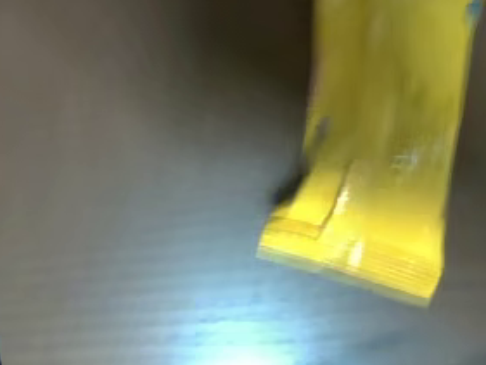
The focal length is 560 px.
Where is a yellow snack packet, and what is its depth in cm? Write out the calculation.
Pixel: (357, 229)
Opposite edges: (310, 105), (456, 129)
Size in pixels = √((456 − 310)² + (129 − 105)²) = 148 px
Actual size ≈ 5.1 cm
Distance from the camera = focal length × actual size / size in pixels = 560 × 5.1 / 148 = 19.3 cm
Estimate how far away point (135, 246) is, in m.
0.22
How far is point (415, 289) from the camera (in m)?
0.20
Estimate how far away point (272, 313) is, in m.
0.22
